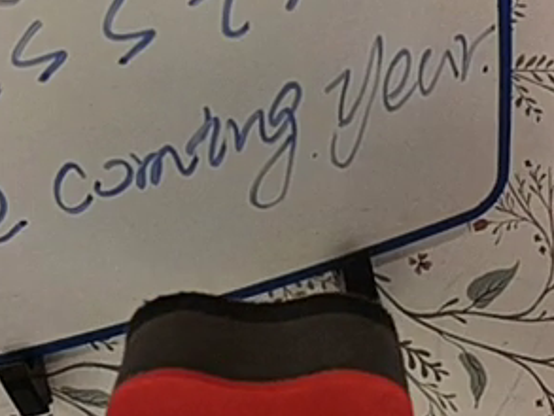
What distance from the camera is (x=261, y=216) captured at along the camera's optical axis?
252mm

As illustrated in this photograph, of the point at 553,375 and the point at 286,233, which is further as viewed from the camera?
the point at 553,375

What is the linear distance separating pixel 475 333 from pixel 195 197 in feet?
0.510

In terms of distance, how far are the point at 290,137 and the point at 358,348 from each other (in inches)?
6.47

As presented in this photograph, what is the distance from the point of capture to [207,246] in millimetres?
253

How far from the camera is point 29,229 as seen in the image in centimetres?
22.7

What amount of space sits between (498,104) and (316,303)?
0.200 m

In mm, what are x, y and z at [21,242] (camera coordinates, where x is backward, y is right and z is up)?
(-229, -95, -15)

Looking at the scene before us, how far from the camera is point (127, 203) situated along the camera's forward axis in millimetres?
232

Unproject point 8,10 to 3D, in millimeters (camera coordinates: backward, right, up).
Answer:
(-182, -84, 60)

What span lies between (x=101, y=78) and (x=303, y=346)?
15.1 centimetres

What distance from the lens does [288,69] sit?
0.221 m

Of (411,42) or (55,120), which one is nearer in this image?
(55,120)

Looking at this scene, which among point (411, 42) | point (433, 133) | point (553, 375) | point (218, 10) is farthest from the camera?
point (553, 375)

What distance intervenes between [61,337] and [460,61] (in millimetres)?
197

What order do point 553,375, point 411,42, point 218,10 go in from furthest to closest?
1. point 553,375
2. point 411,42
3. point 218,10

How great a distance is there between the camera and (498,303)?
30.5cm

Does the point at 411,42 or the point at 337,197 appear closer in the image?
the point at 411,42

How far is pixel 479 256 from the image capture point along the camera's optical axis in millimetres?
310

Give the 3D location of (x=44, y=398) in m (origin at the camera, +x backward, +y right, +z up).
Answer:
(-0.261, -0.099, -0.085)

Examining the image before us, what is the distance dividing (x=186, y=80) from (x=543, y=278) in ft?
0.687

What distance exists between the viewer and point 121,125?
0.705 feet

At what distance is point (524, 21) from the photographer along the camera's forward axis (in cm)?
34.4
